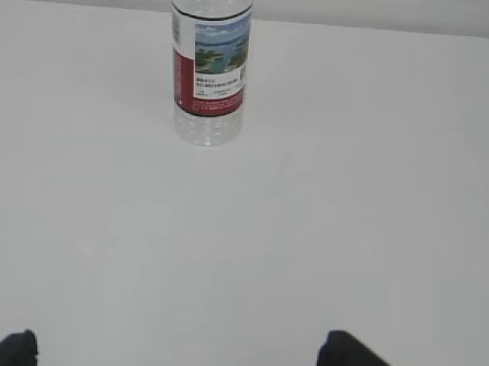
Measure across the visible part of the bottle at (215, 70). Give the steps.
Real span ≈ 5.8 cm
Endpoints: (173, 70), (245, 70)
Span in the image = 245 - 173 = 72 px
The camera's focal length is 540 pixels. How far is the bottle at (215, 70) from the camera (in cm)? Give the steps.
Distance = focal length × real span / span in the image = 540 × 5.8 / 72 = 43.5 cm
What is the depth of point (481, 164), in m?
0.472
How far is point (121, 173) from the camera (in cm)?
46.9
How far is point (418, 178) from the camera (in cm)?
46.3
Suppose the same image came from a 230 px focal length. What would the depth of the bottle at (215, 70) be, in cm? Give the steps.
Distance = focal length × real span / span in the image = 230 × 5.8 / 72 = 18.5 cm
